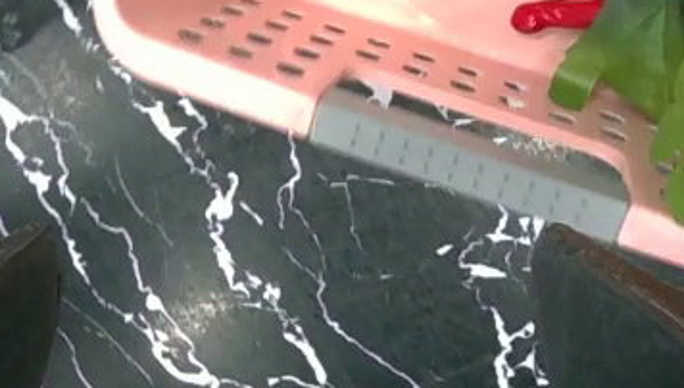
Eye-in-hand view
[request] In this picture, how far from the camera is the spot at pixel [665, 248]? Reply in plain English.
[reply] It's roughly 19.9cm from the lens.
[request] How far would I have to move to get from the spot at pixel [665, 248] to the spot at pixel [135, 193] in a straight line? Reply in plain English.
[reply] Looks like 20.6cm.
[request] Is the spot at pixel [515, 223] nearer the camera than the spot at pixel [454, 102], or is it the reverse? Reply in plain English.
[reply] The nearer one is the spot at pixel [454, 102].
